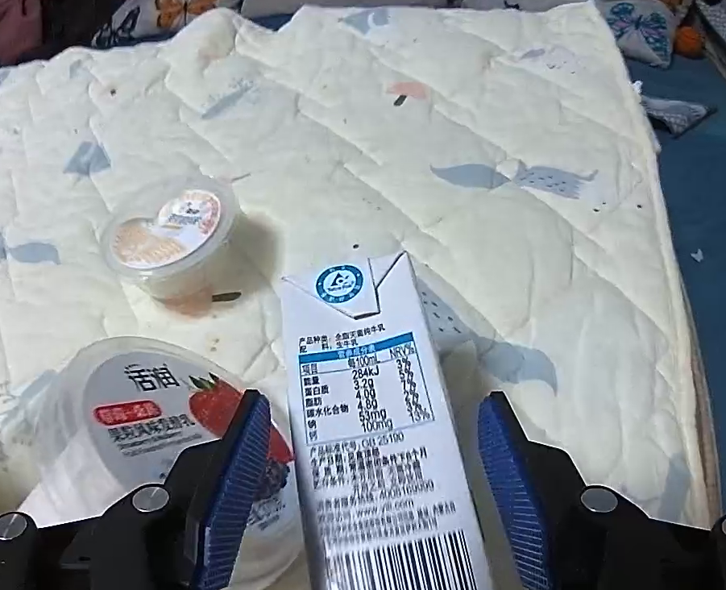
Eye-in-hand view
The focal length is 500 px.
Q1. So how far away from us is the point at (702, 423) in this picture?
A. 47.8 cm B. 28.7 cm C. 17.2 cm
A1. C.

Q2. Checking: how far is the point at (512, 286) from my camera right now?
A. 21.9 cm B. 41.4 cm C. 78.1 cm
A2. A.

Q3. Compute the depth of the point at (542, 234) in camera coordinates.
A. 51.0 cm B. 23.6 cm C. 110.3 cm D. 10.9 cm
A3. B.

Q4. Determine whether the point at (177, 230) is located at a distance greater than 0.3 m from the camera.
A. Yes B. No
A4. B.

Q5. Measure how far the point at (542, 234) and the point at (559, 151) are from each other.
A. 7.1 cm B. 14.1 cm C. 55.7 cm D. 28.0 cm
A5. A.

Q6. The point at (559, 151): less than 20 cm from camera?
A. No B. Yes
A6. A.

